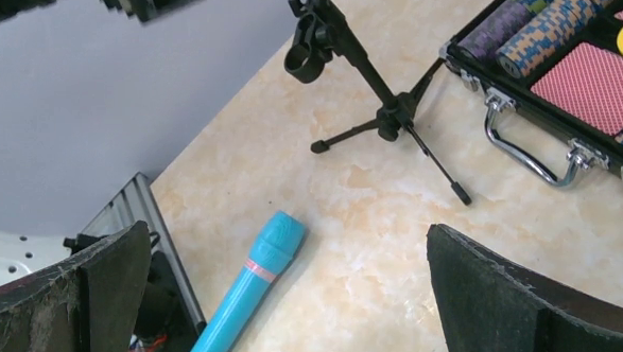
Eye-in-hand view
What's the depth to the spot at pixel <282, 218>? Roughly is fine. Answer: 49 cm
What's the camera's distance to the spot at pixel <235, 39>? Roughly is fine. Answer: 77 cm
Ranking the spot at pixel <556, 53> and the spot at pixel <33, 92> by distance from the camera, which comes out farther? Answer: the spot at pixel <33, 92>
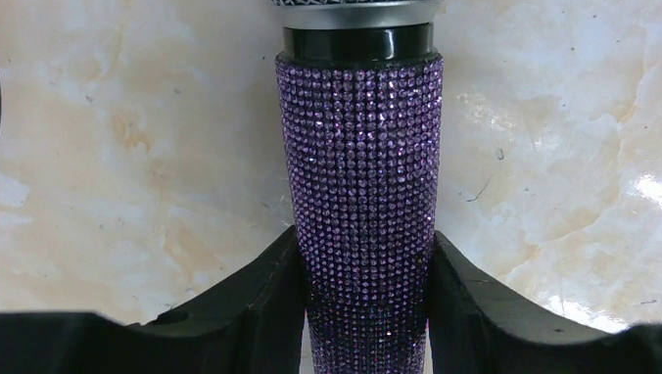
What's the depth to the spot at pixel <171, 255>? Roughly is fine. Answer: 17 cm
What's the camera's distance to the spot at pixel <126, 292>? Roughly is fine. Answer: 18 cm
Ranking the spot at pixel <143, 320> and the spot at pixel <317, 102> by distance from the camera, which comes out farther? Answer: the spot at pixel <143, 320>
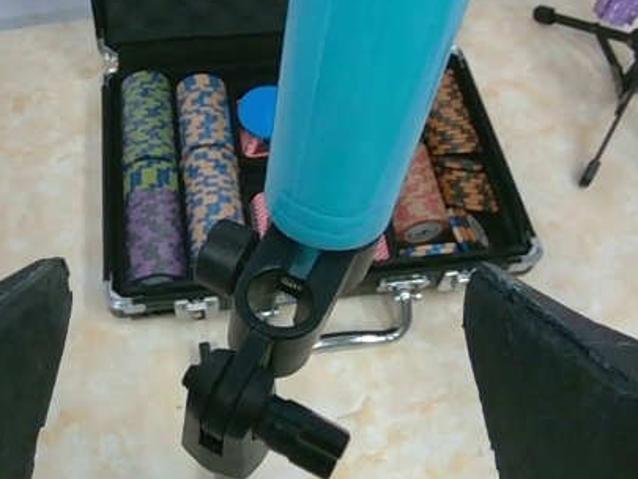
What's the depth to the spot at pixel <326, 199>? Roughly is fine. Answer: 15 cm
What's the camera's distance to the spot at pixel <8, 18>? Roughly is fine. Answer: 60 cm
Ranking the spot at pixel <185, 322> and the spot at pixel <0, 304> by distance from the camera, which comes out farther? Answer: the spot at pixel <185, 322>
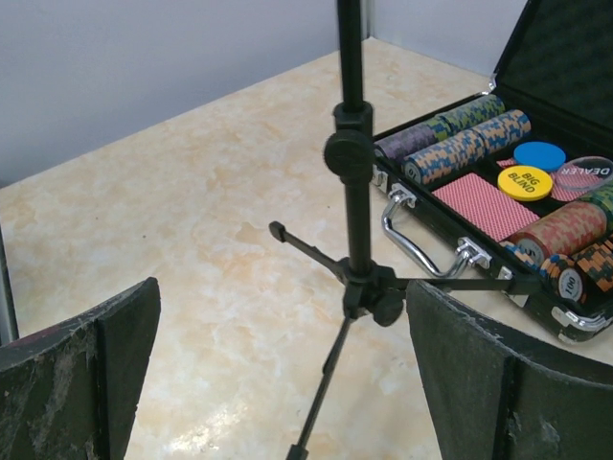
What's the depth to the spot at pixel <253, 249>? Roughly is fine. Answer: 44 cm
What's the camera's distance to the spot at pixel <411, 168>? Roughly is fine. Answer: 45 cm
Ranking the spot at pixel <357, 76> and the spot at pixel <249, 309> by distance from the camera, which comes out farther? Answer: the spot at pixel <249, 309>
